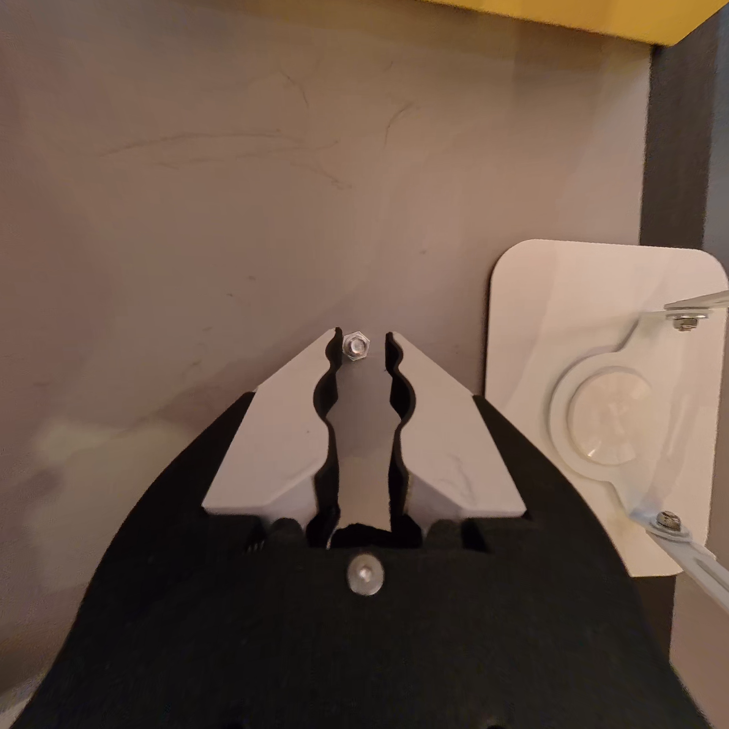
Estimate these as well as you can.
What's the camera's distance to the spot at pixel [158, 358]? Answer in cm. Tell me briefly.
Measured from the camera, the spot at pixel [158, 358] is 18.6 centimetres away.
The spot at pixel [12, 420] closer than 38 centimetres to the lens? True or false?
true
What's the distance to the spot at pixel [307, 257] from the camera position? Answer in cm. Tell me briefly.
The spot at pixel [307, 257] sits 19.0 centimetres from the camera.
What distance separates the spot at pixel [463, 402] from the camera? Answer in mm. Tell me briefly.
The estimated depth of the spot at pixel [463, 402] from the camera is 91 millimetres.
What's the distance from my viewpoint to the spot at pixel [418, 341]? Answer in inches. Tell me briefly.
Relative to the camera, the spot at pixel [418, 341] sits at a depth of 7.8 inches.
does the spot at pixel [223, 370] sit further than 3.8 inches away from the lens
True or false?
true
